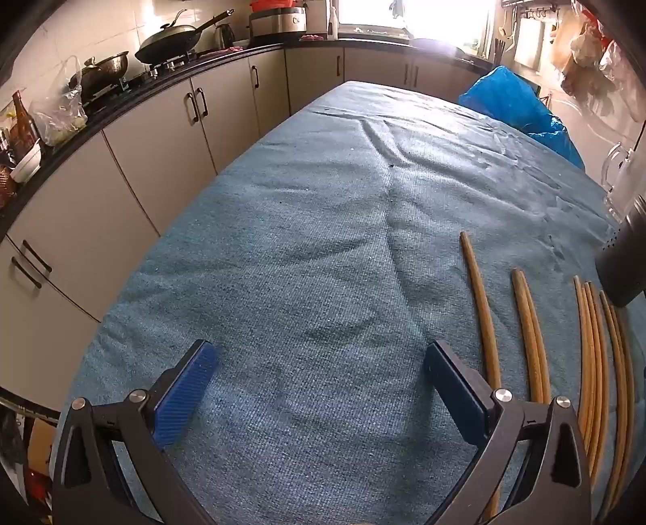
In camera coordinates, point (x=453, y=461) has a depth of 7.6 centimetres.
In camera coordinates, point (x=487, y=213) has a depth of 16.9 centimetres.
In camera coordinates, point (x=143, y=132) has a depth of 53.9 centimetres.
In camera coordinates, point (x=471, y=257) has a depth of 13.8 centimetres.
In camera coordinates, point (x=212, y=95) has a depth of 74.2 centimetres.
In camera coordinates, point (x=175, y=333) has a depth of 11.3 centimetres.
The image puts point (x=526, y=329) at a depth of 10.9 centimetres.
